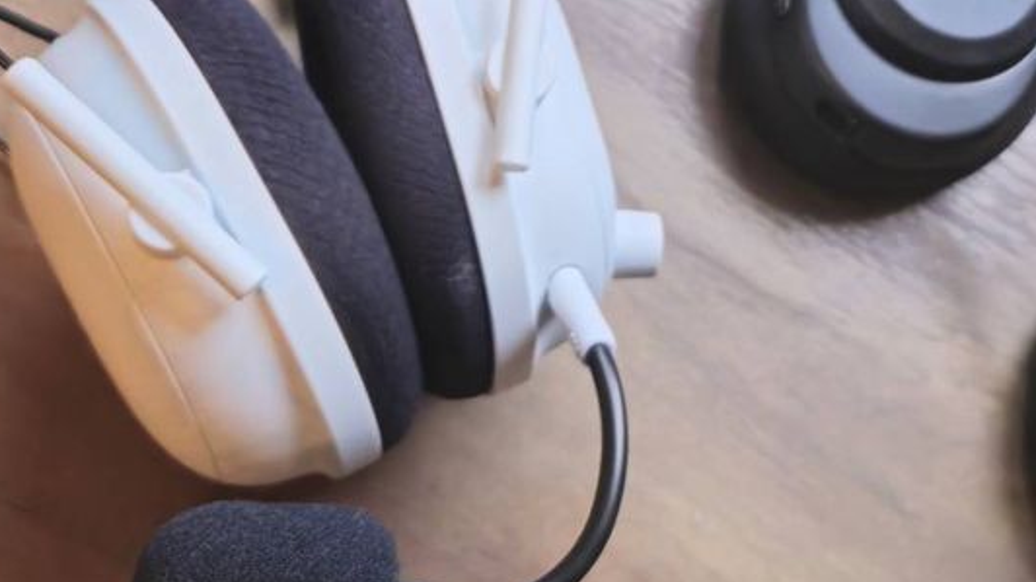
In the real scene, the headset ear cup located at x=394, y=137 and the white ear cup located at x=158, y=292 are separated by 2.1 in, point to point.
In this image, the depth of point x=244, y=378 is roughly 15.1 in.
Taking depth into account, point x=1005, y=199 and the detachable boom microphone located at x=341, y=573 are 9.0 in apart.
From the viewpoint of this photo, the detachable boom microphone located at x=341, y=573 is 14.3 in away.
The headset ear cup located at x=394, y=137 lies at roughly 15.5 in from the camera.
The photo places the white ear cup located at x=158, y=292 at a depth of 15.0 in.
